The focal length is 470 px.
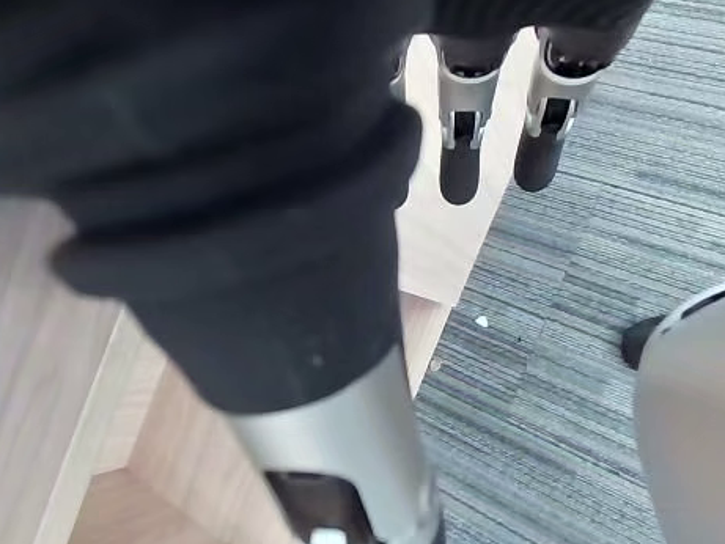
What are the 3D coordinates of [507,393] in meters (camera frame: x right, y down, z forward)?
(0.182, 0.154, 0.585)

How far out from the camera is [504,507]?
22.22 inches

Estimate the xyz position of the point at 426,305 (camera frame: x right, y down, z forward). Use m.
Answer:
(0.081, 0.043, 0.599)

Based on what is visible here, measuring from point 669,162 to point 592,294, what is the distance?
0.583ft

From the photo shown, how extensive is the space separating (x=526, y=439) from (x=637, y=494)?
13.3 centimetres

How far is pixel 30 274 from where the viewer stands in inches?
9.72

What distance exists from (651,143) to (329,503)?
2.086 feet

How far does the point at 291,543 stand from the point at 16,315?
47.9 cm

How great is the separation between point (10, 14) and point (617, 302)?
1.998 ft

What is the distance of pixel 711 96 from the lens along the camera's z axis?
53.9 cm

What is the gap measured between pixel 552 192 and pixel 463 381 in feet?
0.882

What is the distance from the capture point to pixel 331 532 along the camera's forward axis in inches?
2.49

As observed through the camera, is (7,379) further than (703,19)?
No

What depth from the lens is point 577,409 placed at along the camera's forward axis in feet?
1.794

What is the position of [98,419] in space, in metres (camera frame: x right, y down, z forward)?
(-0.123, 0.069, 0.229)

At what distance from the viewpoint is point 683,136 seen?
1.788 ft

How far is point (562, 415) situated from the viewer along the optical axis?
553 mm

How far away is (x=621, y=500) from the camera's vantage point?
51.2cm

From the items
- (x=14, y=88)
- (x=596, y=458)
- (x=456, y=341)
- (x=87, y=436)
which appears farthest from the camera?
(x=456, y=341)

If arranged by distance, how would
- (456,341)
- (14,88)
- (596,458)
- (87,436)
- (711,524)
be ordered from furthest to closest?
(456,341) → (596,458) → (87,436) → (711,524) → (14,88)

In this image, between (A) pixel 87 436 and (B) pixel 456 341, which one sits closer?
(A) pixel 87 436

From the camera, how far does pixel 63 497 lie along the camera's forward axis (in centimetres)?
22.9

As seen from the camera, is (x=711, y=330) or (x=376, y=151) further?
(x=711, y=330)
